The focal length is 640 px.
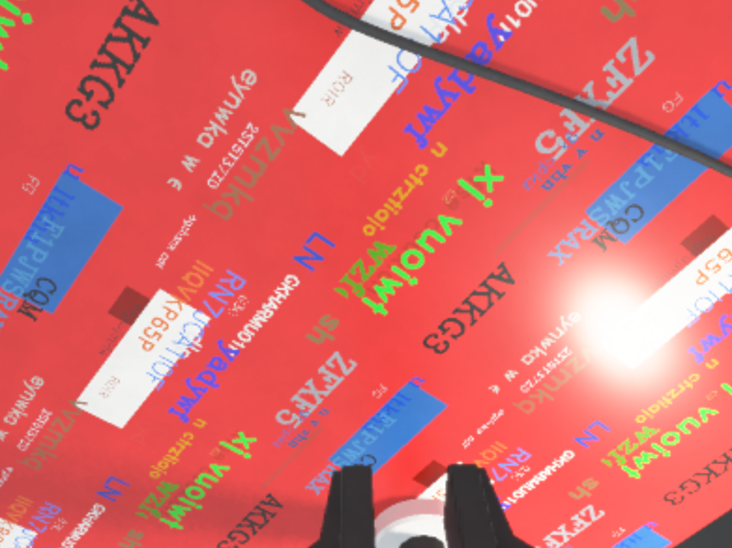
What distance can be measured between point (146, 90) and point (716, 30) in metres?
0.340

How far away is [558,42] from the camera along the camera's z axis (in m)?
0.378

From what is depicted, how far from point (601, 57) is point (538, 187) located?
0.088 m

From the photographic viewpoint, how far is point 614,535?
611mm

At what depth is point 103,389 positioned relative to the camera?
1.613 ft

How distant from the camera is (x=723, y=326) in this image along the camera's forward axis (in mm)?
492

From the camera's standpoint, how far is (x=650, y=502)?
58.9 cm

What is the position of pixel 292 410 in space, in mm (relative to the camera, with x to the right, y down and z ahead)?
(-59, 109, 512)

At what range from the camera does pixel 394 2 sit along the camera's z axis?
1.187 ft

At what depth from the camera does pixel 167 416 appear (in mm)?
508

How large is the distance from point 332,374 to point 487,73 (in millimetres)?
250

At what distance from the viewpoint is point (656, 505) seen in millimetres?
592

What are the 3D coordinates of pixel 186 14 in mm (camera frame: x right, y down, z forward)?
(-102, -148, 359)

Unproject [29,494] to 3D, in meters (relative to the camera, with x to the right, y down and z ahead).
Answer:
(-0.288, 0.189, 0.545)

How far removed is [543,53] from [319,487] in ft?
1.285

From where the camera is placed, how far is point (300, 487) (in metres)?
0.557
